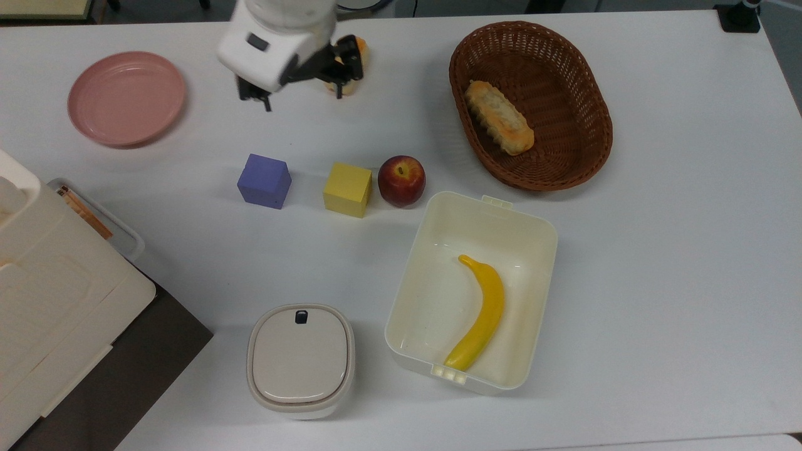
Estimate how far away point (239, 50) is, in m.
0.523
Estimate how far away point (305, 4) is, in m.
0.492
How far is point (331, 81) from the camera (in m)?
0.675
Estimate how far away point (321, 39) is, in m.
0.550
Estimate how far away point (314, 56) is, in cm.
58.0
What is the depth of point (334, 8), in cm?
53.7
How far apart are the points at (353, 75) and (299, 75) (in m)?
0.098
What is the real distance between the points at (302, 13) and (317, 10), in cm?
1.5
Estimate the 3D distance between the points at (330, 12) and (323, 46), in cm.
5.7
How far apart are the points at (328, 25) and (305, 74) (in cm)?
8.0
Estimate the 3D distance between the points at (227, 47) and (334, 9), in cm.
10.8
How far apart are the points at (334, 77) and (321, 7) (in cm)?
16.4
